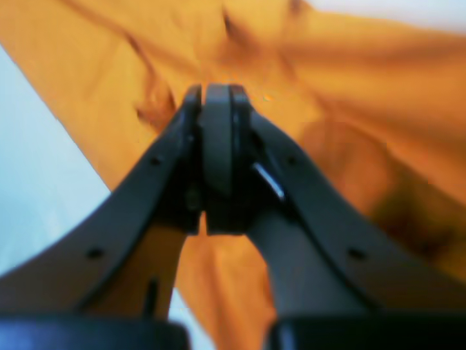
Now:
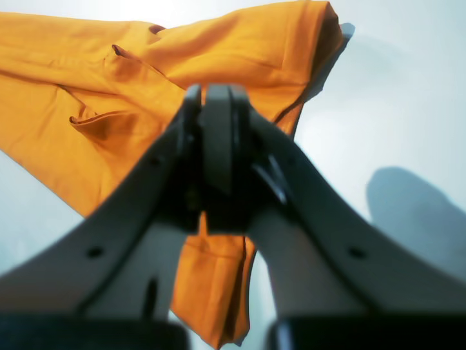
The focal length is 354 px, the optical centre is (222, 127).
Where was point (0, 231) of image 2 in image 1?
[28, 187]
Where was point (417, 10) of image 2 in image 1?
out of view
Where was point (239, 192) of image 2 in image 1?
on the gripper
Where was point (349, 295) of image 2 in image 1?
on the gripper
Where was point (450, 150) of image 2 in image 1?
out of view
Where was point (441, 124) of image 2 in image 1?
out of view
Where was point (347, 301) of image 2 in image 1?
on the gripper
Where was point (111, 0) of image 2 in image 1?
out of view
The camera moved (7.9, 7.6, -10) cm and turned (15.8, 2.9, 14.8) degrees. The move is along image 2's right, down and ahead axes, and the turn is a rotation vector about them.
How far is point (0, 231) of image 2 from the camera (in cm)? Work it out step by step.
Same point in image 1: (28, 187)
Lens distortion: small
Without the rotation = (28, 187) rotated by (-15.8, -2.9, -14.8) degrees = (19, 358)
Parallax in y = 358 - 231 = 127 px
Pixels from centre = 358 - 127 = 231 px
Depth = (focal length * move down - pixels from centre * move ahead) / parallax = (354 * 7.6 - 231 * (-10)) / 127 = (2690.4 - (-2310)) / 127 = 5000.4 / 127 = 39.4 cm
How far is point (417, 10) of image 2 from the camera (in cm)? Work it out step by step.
Same point in image 1: out of view, so can't triangulate
Depth by eye ~ 23.1 cm
